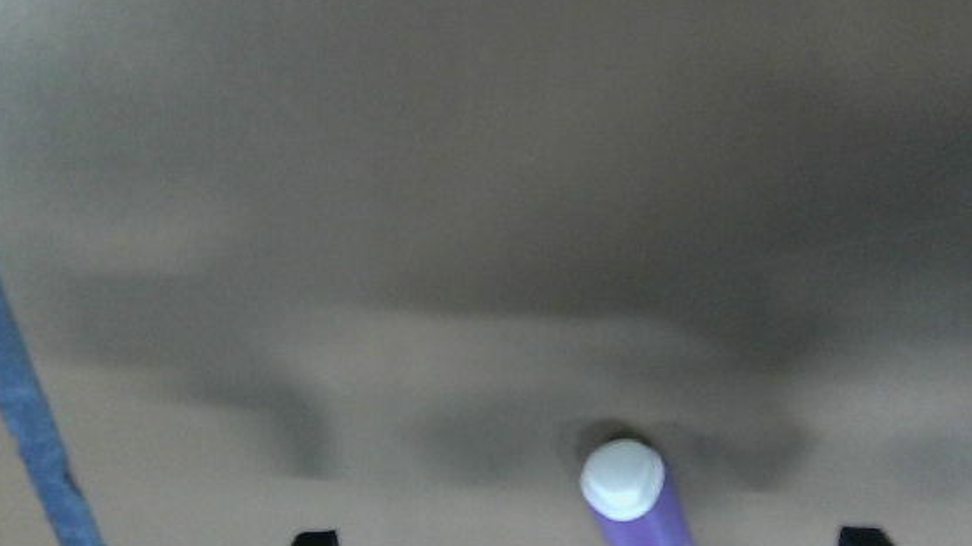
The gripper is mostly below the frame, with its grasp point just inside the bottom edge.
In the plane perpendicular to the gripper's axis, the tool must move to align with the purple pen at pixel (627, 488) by 0.5 cm right and 1.7 cm up.
